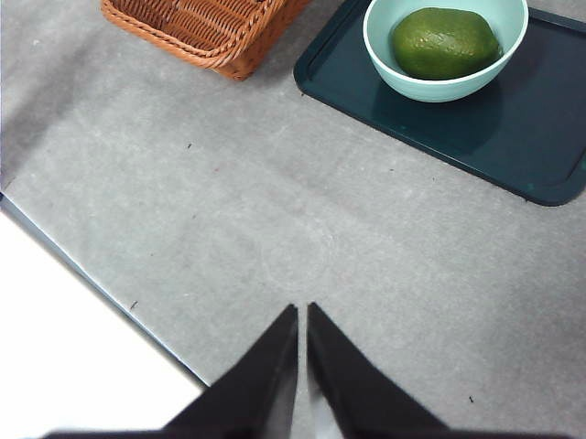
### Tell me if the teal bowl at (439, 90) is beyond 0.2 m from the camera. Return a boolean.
True

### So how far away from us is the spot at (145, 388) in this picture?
Close to 0.331 m.

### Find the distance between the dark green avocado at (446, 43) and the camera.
Close to 0.318 m.

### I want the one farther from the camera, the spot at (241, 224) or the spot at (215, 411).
The spot at (241, 224) is the more distant one.

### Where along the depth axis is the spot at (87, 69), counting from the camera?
Depth: 0.485 m.

